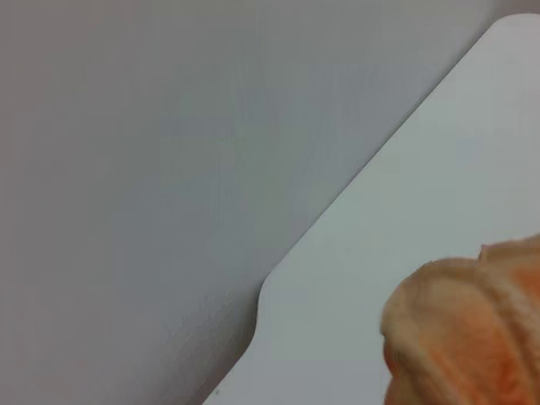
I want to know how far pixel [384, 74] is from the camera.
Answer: Approx. 506 mm
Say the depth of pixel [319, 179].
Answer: Approx. 474 mm
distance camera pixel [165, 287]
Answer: Approx. 374 mm
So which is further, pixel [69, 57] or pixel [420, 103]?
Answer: Pixel [420, 103]
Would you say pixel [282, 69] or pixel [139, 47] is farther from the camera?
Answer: Pixel [282, 69]
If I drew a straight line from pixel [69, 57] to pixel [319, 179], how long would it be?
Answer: Approx. 232 mm
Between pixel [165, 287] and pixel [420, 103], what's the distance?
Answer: Approx. 295 mm
